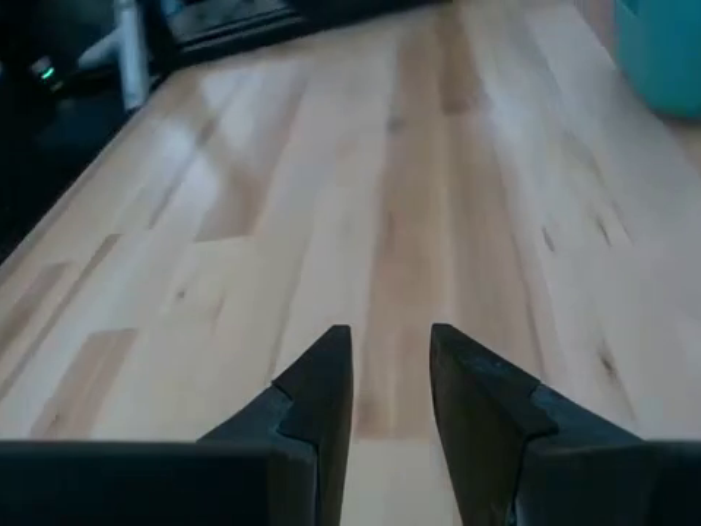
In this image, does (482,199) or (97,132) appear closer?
(482,199)

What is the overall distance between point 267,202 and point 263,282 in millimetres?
88

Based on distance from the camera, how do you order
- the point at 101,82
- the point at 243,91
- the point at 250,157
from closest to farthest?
the point at 250,157 → the point at 243,91 → the point at 101,82

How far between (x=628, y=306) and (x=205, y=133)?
0.408 m

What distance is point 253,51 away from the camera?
0.649 meters

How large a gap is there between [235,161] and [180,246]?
4.35 inches

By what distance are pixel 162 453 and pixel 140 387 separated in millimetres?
237

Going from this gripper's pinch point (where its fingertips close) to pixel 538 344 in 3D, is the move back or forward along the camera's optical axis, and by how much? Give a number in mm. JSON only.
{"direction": "forward", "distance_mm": 101}

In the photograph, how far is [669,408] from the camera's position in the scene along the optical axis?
177 millimetres

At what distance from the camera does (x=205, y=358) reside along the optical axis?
250 mm

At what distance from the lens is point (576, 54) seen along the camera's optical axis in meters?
0.409

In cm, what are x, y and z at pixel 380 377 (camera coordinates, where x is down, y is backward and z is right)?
(5.3, -21.7, 1.4)

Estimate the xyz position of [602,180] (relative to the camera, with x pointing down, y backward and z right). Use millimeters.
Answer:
(-48, -280, 148)

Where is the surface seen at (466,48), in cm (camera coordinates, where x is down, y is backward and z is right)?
(-21.4, -47.6, 11.6)

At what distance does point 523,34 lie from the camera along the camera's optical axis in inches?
18.44

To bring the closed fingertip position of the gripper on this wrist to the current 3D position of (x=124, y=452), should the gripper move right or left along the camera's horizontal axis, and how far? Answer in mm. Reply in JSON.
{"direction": "left", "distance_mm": 26}

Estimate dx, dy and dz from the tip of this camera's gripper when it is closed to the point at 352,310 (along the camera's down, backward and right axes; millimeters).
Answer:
(5, -143, -8)

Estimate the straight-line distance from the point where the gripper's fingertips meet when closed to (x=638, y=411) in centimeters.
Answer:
12.7

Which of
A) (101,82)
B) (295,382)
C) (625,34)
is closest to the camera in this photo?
(295,382)

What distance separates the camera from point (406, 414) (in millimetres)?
200

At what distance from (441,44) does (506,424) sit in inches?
19.95

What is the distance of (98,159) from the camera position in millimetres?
497

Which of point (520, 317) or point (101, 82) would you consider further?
point (101, 82)

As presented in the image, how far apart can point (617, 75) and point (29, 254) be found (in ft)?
1.603

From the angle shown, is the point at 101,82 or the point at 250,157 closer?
the point at 250,157

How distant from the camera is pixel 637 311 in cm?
21.0

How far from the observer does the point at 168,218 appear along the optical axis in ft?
1.213
